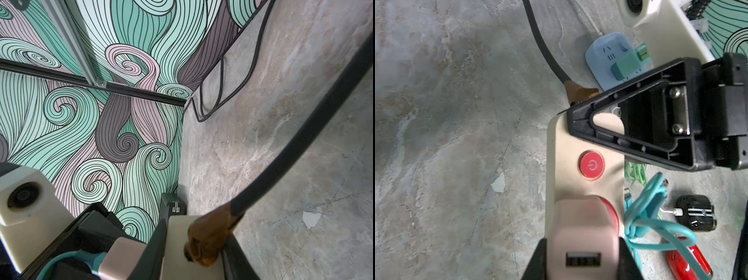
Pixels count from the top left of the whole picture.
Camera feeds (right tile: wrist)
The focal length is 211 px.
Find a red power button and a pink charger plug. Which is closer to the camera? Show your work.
Red power button: pixel (591, 165), depth ≈ 12.4 cm
Pink charger plug: pixel (585, 226), depth ≈ 7.7 cm
Depths: 7.7 < 12.4
Closer: pink charger plug
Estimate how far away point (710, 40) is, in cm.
58.5
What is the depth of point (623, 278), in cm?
7.1
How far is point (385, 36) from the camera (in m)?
0.224
